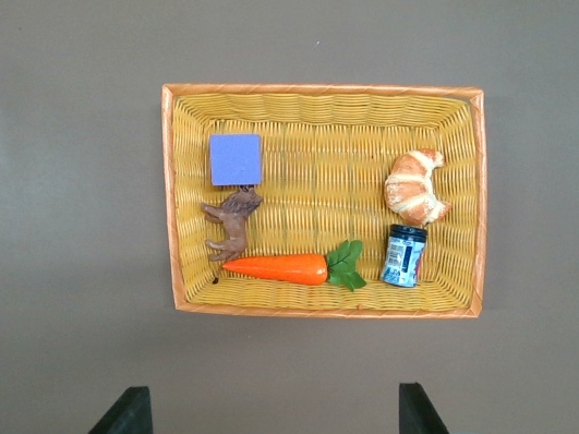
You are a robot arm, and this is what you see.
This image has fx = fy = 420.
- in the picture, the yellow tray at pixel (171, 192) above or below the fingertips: Above.
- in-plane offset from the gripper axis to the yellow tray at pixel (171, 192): Left: 15.0 cm and up: 7.3 cm.
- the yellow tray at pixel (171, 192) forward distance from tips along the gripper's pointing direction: 37.0 cm.
